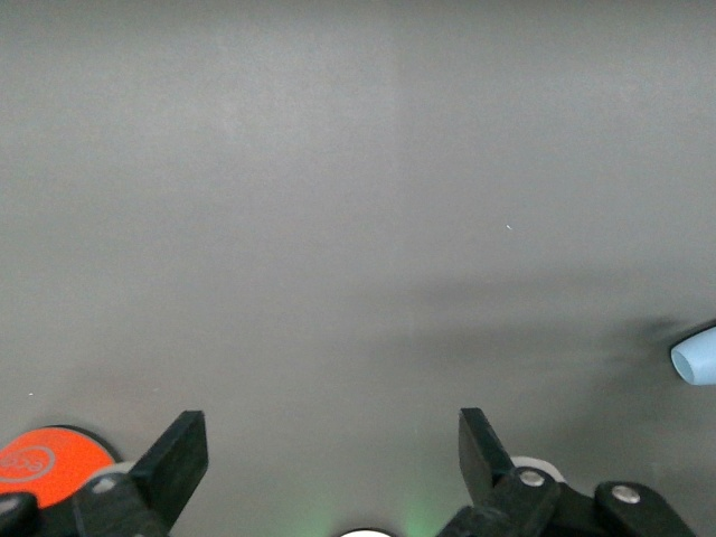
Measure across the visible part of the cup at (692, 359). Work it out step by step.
Real size ≈ 6.7 cm
Opposite edges: (692, 333), (692, 384)
Size in pixels = 384 - 333 = 51 px
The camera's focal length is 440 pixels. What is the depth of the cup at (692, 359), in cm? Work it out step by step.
Depth = focal length × real size / size in pixels = 440 × 6.7 / 51 = 57.8 cm
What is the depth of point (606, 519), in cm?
9.3
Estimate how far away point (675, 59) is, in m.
0.531
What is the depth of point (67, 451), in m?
0.605
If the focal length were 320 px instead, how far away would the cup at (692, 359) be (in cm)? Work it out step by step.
Depth = focal length × real size / size in pixels = 320 × 6.7 / 51 = 42.0 cm
